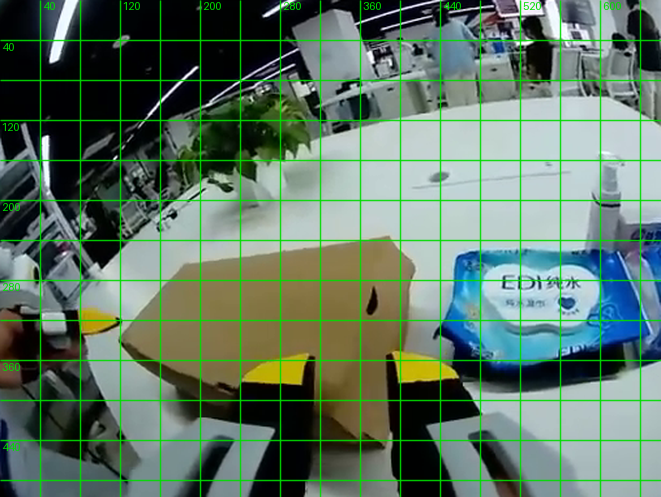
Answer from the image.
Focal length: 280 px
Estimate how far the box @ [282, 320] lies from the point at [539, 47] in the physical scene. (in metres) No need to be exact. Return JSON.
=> {"value_m": 2.54}
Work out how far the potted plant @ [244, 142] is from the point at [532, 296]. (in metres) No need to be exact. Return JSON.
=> {"value_m": 0.62}
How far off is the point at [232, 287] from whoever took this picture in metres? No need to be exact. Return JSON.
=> {"value_m": 0.25}
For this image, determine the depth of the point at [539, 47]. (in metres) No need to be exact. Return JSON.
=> {"value_m": 1.24}
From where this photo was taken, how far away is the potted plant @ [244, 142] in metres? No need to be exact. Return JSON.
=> {"value_m": 0.59}
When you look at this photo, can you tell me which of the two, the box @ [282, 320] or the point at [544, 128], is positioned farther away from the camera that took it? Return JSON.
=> {"value": "point at [544, 128]"}
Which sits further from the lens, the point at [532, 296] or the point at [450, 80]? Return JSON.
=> {"value": "point at [450, 80]"}
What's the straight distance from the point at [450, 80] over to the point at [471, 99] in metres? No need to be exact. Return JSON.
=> {"value_m": 0.26}
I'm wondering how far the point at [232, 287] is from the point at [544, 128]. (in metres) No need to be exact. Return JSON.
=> {"value_m": 0.72}
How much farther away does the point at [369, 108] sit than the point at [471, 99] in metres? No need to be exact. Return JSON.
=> {"value_m": 2.03}
